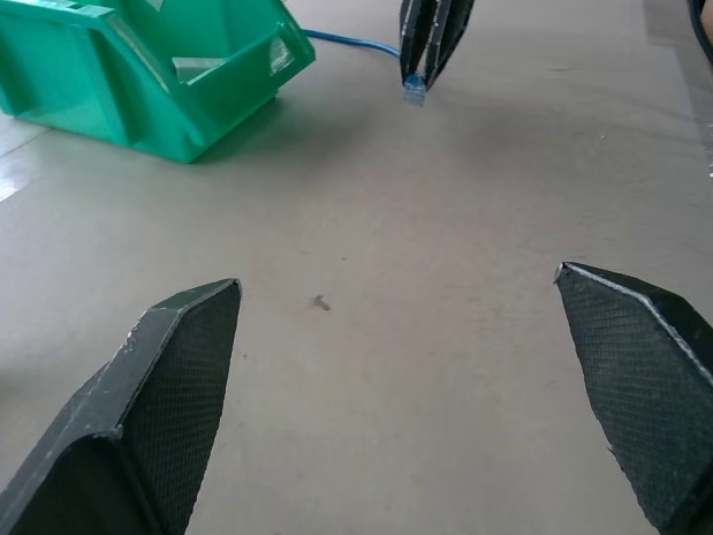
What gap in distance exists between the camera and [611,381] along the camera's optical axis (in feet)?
0.267

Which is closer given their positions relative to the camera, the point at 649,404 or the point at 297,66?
the point at 649,404

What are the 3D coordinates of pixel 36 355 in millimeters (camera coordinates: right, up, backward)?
(-112, -31, -159)

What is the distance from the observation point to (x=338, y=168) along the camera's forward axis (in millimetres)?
248

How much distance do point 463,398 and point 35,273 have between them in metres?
0.178

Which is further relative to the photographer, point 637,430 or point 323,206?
point 323,206

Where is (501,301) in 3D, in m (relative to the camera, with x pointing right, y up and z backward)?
(0.056, -0.013, -0.177)

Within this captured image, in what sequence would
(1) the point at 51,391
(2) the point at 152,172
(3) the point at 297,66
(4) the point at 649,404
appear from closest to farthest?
(4) the point at 649,404
(1) the point at 51,391
(2) the point at 152,172
(3) the point at 297,66

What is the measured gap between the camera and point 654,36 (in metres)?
0.395

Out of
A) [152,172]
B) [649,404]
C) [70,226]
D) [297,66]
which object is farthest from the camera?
[297,66]

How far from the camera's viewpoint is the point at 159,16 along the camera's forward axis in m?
0.306

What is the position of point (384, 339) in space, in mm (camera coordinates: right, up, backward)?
(10, -26, -164)

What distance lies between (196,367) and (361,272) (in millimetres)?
117

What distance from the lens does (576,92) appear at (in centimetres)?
31.3

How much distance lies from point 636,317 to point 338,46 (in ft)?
1.183

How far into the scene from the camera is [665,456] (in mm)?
67

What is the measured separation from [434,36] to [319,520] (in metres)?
0.240

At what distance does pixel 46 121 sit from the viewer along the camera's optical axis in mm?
276

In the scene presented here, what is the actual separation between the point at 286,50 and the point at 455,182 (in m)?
0.137

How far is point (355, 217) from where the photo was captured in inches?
8.50

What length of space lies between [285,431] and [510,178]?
174 millimetres

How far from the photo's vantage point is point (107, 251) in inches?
7.89

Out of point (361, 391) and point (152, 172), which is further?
point (152, 172)
